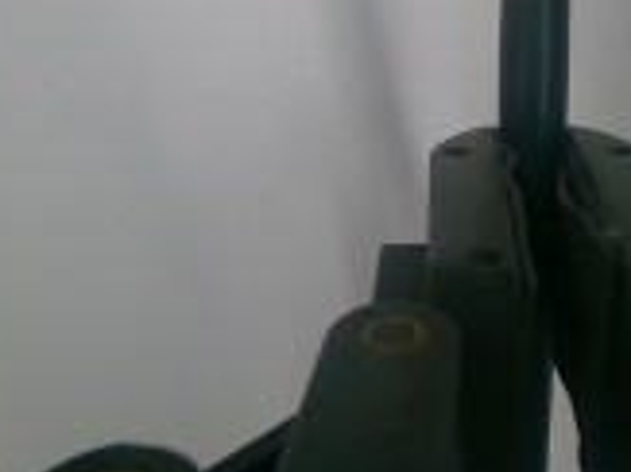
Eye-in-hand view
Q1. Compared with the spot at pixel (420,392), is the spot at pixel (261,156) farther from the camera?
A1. yes

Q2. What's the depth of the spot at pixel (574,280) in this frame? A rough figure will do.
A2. Seen from the camera, the spot at pixel (574,280) lies at a depth of 3 in.

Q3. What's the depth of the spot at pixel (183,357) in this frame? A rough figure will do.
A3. From the viewpoint of this photo, the spot at pixel (183,357) is 6 in away.

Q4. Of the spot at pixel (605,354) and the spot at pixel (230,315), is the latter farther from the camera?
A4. yes

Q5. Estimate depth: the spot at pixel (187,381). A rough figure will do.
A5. The spot at pixel (187,381) has a depth from the camera of 6 in.

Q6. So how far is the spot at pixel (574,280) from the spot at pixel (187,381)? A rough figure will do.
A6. As the crow flies, the spot at pixel (574,280) to the spot at pixel (187,381) is 4 in.

